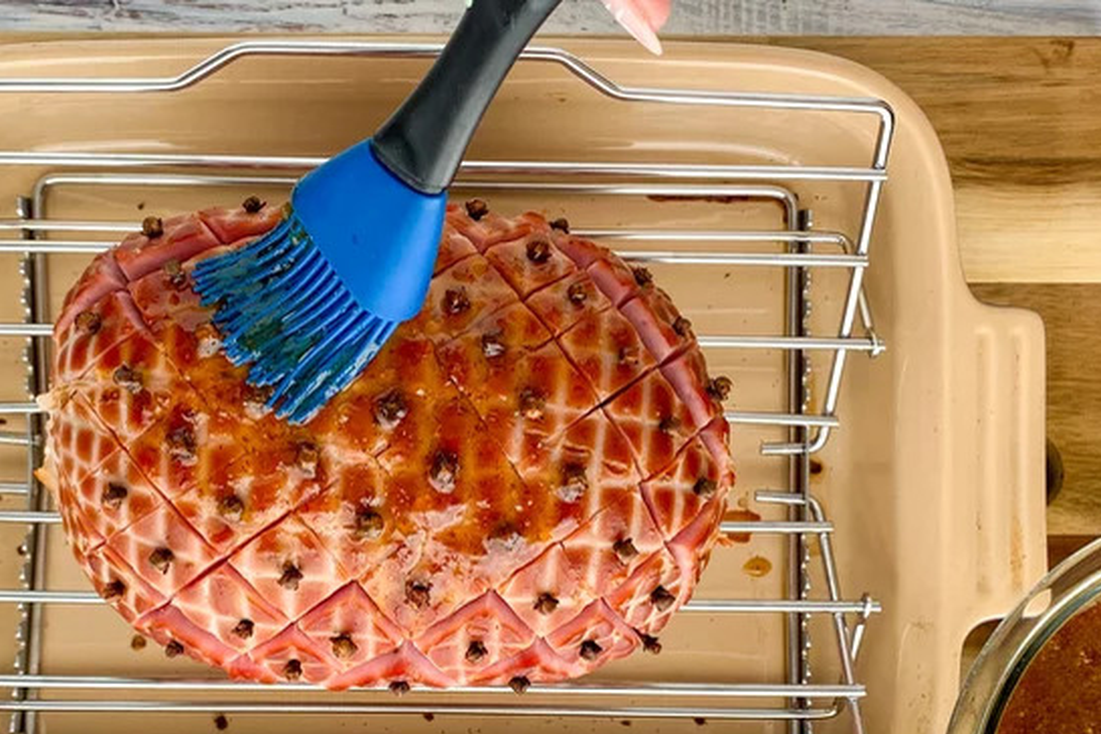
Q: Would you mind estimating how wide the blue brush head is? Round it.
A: Somewhere near 4cm.
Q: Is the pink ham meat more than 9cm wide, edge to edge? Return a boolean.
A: true
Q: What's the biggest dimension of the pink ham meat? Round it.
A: Approximately 20cm.
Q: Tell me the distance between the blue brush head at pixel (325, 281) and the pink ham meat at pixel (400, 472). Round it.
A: About 6cm.
